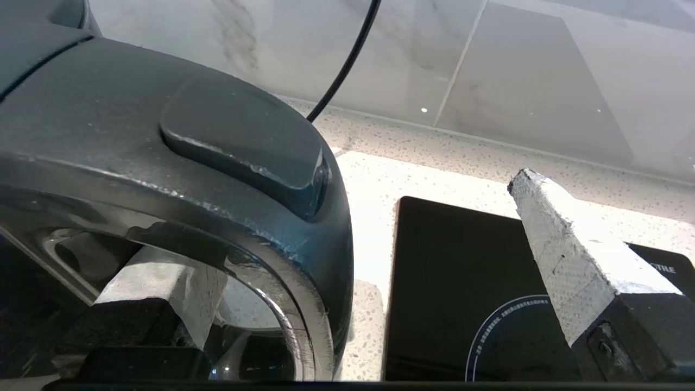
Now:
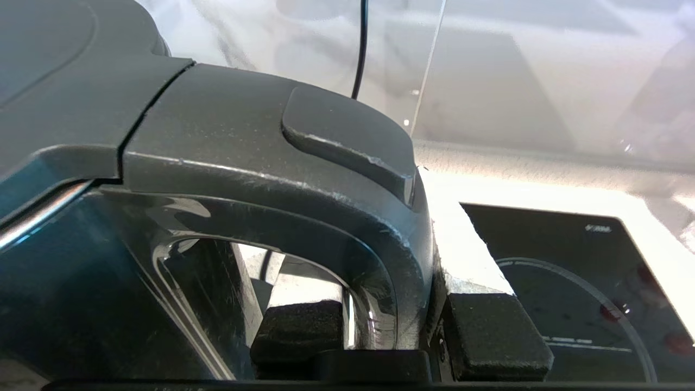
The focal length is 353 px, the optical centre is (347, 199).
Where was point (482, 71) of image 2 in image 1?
[546, 45]
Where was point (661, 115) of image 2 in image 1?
out of view
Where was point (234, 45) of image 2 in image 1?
out of view
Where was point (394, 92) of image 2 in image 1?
[422, 62]
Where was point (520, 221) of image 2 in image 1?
hidden
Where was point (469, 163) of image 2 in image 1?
[504, 165]
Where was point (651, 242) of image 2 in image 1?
out of view
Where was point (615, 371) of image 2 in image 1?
out of view
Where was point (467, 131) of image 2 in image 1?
[509, 125]
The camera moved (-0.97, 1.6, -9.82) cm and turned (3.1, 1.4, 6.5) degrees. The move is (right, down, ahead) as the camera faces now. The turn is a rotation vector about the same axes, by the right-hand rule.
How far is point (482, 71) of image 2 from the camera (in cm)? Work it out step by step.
Match in image 1: (546, 45)
Lens distortion: small
Without the rotation = (546, 45) rotated by (-3.1, -1.4, -6.5) degrees = (514, 49)
Parallax in x = 514 - 482 = 32 px
Pixels from centre = 514 - 347 = 167 px
Depth = (focal length · move right - pixels from centre · move ahead) / parallax = (353 · (-0.97) - 167 · (-9.82)) / 32 = (-342.41 - (-1639.94)) / 32 = 1297.53 / 32 = 40.5 cm
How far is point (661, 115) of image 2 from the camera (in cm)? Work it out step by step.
Match in image 1: out of view, so can't triangulate
Estimated depth ≈ 45.8 cm
